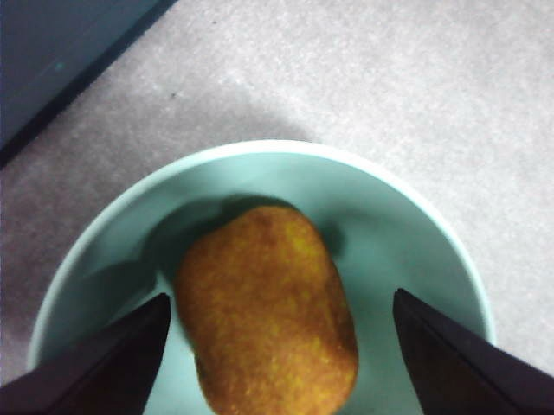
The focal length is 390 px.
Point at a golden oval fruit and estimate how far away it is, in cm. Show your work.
Location: (266, 311)
Edges: (188, 341), (344, 295)
Span in pixels = √((344 − 188)² + (341 − 295)²) = 163 px
Physical span ≈ 5.0 cm
Depth = focal length × physical span / span in pixels = 390 × 5.0 / 163 = 12.0 cm
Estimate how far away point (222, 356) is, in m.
0.11
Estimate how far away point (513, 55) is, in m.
0.19
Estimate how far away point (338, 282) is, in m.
0.13
